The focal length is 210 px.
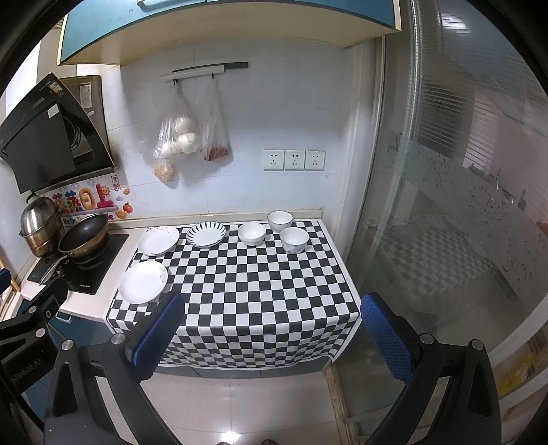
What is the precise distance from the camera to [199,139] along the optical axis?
2.556ft

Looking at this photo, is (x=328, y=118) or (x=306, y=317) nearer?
(x=306, y=317)

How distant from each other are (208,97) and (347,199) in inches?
30.21

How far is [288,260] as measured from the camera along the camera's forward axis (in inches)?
35.11

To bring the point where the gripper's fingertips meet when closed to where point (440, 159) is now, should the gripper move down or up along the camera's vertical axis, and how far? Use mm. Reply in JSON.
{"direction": "up", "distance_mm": 236}

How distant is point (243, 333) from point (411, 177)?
0.76 m

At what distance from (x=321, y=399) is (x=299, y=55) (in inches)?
74.87

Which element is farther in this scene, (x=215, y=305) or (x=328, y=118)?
(x=328, y=118)

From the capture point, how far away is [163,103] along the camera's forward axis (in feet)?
2.37

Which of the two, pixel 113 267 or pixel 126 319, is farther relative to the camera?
pixel 113 267

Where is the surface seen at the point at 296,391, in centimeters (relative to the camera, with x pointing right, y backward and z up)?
(14.8, -110.0, -106.1)

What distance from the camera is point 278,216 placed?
109.6 centimetres

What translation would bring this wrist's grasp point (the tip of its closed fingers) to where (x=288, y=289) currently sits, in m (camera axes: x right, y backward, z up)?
(0.053, -0.638, -0.183)

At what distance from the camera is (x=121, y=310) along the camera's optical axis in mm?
621

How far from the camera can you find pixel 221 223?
1076 mm

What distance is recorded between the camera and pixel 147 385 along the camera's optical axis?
3.281 feet

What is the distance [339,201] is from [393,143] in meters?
0.44

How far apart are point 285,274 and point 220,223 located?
45.5cm

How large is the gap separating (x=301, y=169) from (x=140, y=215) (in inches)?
36.49

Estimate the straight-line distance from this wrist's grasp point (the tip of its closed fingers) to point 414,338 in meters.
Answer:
0.09

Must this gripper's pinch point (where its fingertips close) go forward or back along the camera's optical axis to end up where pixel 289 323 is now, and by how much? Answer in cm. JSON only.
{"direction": "forward", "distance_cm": 52.3}

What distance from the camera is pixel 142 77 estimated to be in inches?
24.71

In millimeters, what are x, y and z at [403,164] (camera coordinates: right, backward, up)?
(444, -602, 224)

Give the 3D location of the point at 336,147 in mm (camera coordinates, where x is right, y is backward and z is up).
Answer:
(302, -941, 400)

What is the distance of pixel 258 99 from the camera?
78.1 cm
